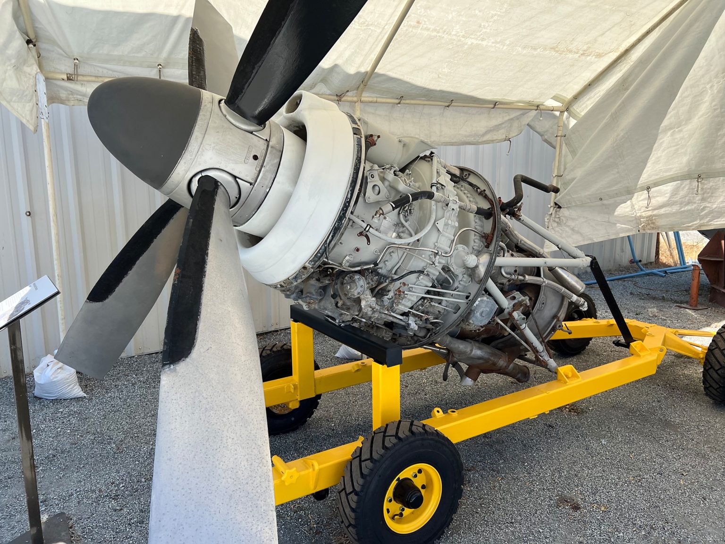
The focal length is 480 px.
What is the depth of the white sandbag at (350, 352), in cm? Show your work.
Edges: (339, 347), (364, 359)
Real size ~ 24.0 cm
Size in pixels = sqrt((364 - 339)**2 + (359 - 347)**2) = 28 px
Distance from the camera = focal length * real size / size in pixels = 480 * 24.0 / 28 = 411.4 cm
